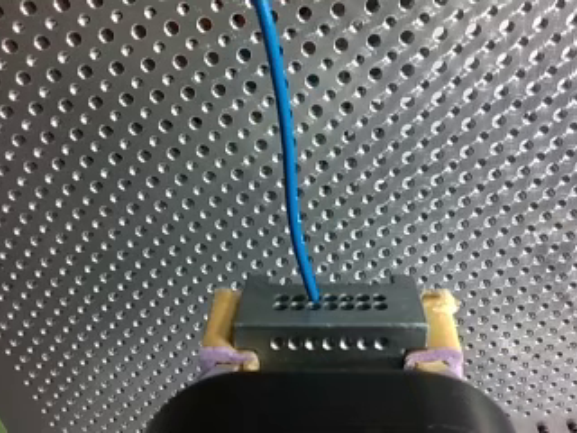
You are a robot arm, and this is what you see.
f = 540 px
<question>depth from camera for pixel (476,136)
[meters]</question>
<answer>Maybe 0.36 m.</answer>
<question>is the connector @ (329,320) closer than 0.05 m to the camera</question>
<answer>No.</answer>
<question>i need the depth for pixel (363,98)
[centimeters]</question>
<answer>Roughly 35 cm from the viewpoint.</answer>
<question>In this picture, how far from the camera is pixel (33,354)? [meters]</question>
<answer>Pixel (33,354) sits about 0.49 m away.</answer>
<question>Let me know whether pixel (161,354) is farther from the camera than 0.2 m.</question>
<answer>Yes.</answer>
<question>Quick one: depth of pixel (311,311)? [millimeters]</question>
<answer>I'd estimate 112 mm.</answer>
